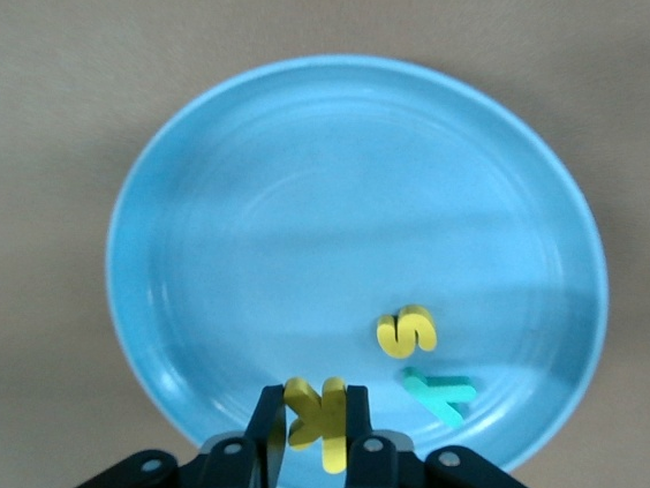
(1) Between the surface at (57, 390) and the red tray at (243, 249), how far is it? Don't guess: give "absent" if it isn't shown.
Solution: absent
(2) Can you see the smooth round bright blue plate?
Solution: yes
